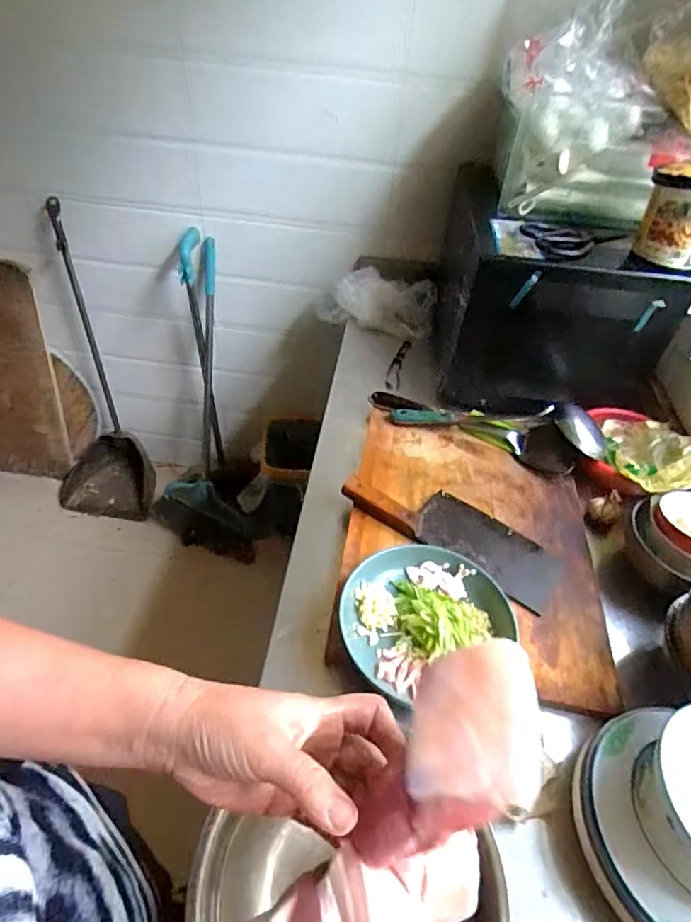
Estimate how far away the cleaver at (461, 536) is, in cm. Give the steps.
Edge pixels: (349, 481), (549, 601)
True size ~ 31.2 cm
Size in pixels = sqrt((549 - 349)**2 + (601 - 481)**2) = 233 px
Focal length ~ 520 px
Depth = focal length * true size / size in pixels = 520 * 31.2 / 233 = 69.6 cm
